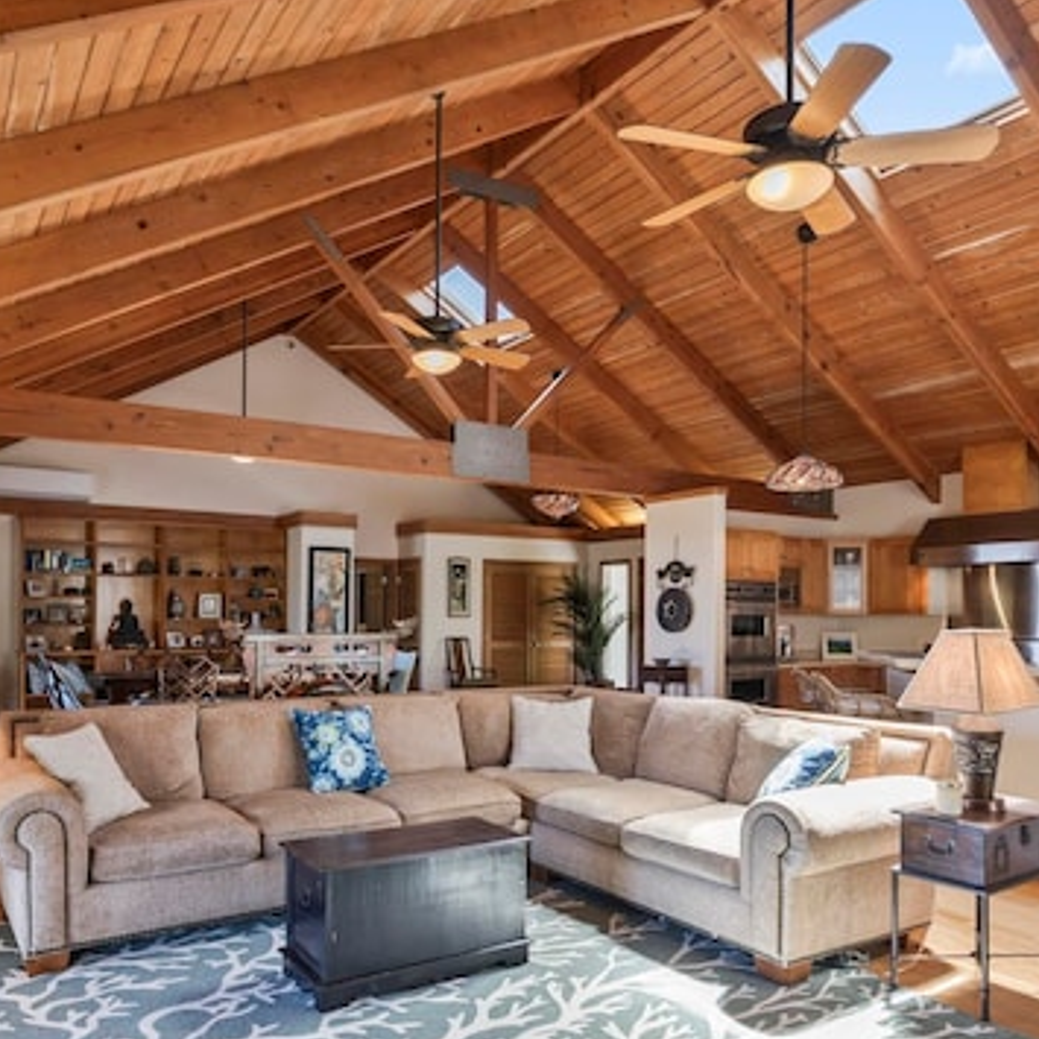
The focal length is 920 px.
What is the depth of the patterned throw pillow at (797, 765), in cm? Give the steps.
Edges: (763, 780), (850, 762)
Physical span ≈ 36.5 cm
Span in the image = √((850 − 763)² + (780 − 762)²) = 89 px
Depth = focal length × physical span ÷ span in the image = 920 × 36.5 ÷ 89 = 377.3 cm
